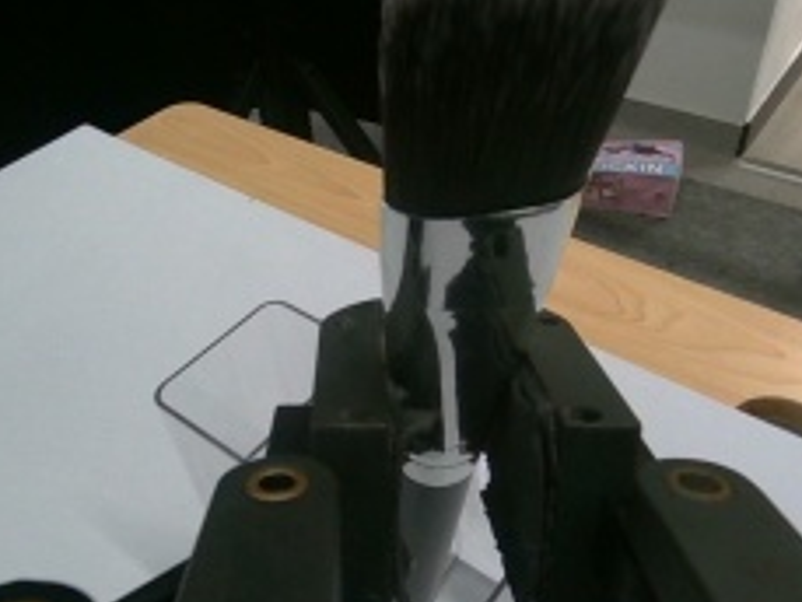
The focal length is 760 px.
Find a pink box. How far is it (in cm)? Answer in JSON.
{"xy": [635, 180], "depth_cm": 142.2}
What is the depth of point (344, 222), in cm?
52.5
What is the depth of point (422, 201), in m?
0.07
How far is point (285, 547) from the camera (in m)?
0.06
